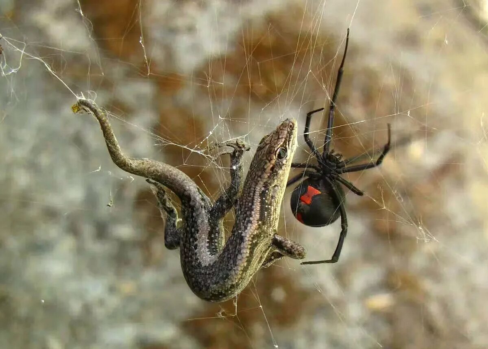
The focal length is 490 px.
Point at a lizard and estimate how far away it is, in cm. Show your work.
Location: (206, 219)
Opposite edges: (75, 104), (302, 258)
Span in the image = sqrt((302 - 75)^2 + (258 - 104)^2) = 274 px
True span: about 4.0 cm
Distance = focal length * true span / span in the image = 490 * 4.0 / 274 = 7.2 cm
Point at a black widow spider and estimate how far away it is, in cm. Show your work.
Location: (327, 179)
Opposite edges: (314, 263), (347, 34)
Span in the image = sqrt((347 - 314)^2 + (263 - 34)^2) = 231 px
True span: about 3.9 cm
Distance = focal length * true span / span in the image = 490 * 3.9 / 231 = 8.3 cm
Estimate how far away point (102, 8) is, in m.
0.10
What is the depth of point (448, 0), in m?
0.09
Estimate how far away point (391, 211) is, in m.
0.10
